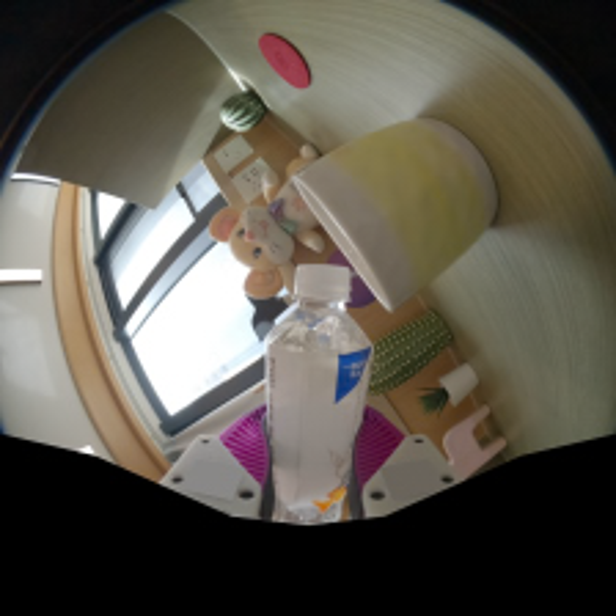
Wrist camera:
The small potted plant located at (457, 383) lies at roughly 319 mm from the camera.
